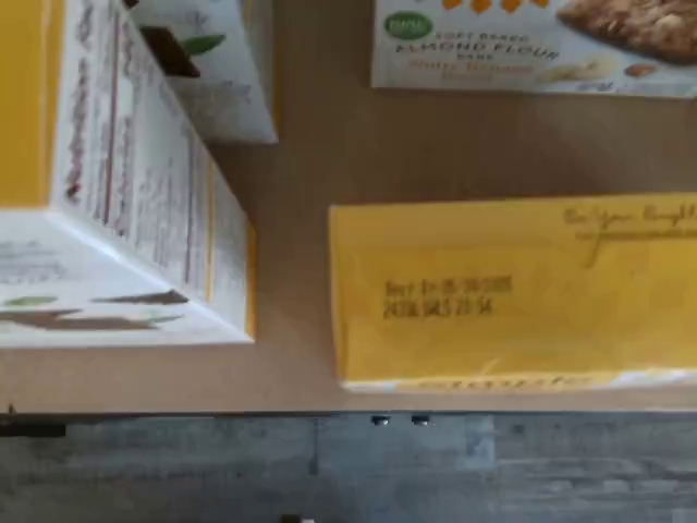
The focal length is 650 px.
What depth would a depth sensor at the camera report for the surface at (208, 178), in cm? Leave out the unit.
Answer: 20.5
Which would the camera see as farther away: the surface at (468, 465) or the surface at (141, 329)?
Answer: surface at (468, 465)
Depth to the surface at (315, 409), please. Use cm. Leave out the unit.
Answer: 28.8
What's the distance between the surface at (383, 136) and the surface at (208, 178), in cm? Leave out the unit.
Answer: 12.8
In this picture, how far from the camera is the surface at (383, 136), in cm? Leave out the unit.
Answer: 31.3
